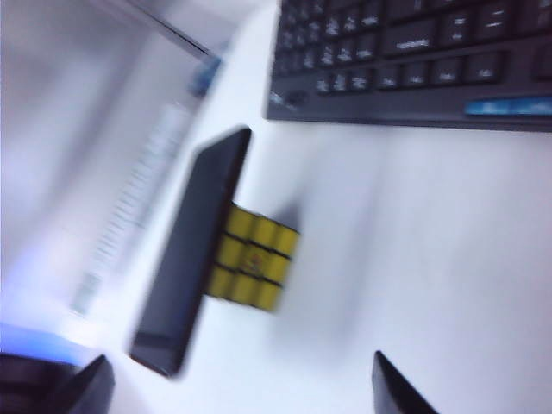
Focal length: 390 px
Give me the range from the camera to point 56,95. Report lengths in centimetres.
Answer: Approximately 65.1 centimetres.
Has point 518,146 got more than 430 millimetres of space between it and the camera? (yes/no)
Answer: No.
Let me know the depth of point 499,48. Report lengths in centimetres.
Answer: Approximately 17.2 centimetres.
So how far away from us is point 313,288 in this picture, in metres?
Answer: Approximately 0.243 metres.
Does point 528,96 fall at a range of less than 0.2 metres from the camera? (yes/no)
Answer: Yes.
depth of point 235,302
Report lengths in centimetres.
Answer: Approximately 24.3 centimetres.
